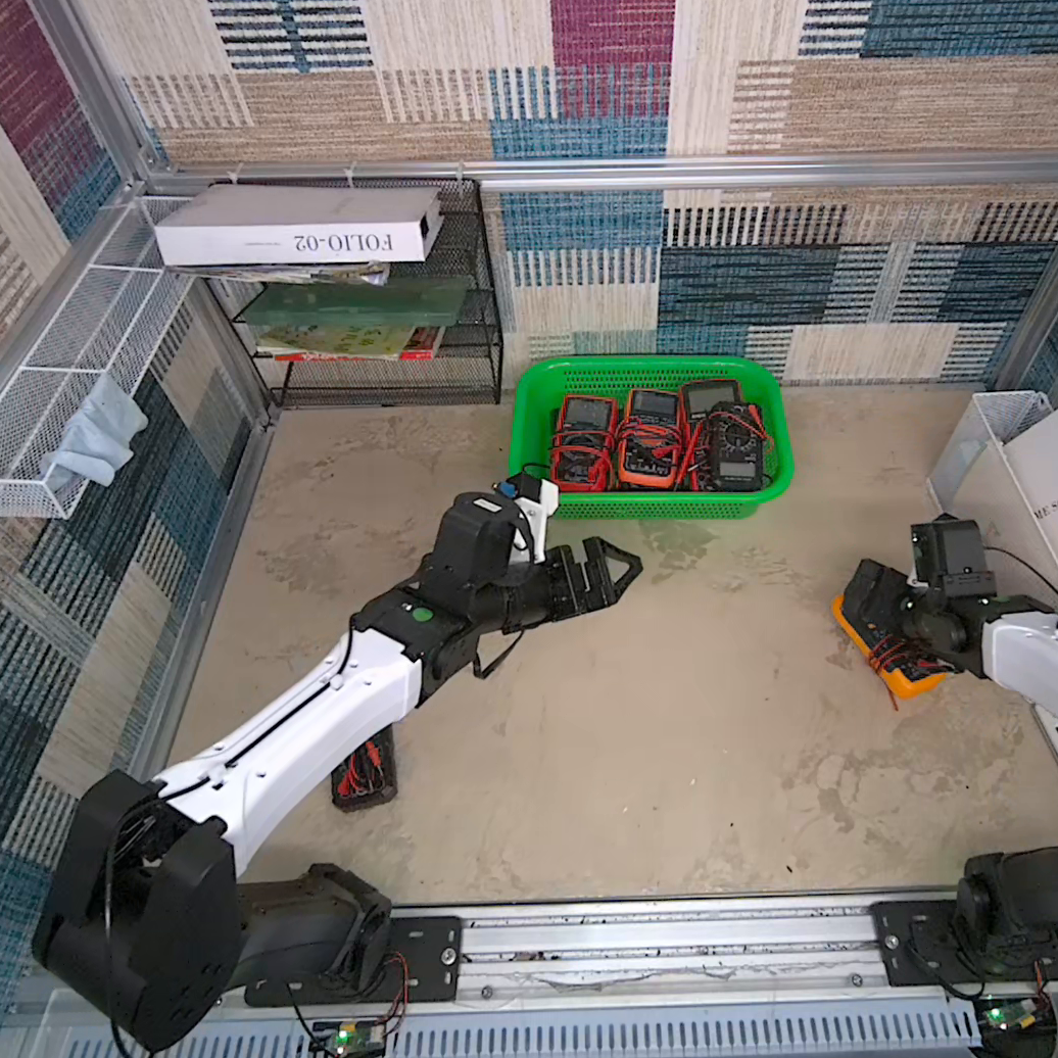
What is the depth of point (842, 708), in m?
0.915
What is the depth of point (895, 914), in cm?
76.9
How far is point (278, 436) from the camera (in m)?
1.193
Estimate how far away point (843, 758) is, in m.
0.874
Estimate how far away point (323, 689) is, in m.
0.522
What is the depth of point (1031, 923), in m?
0.623
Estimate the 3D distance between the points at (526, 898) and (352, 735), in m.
0.378
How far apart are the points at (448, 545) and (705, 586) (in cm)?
47.5
